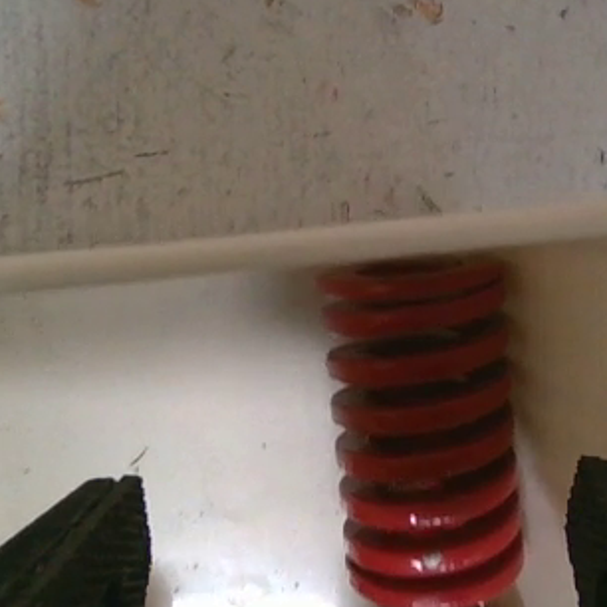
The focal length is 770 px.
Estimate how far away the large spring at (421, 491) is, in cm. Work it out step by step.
Actual size ≈ 2.7 cm
Edges: (341, 497), (517, 485)
Apparent size = √((517 − 341)² + (497 − 485)²) = 176 px
Depth = focal length × actual size ÷ apparent size = 770 × 2.7 ÷ 176 = 11.8 cm
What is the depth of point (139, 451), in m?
0.133
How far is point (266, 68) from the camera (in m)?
0.132
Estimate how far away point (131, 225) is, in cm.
13.1
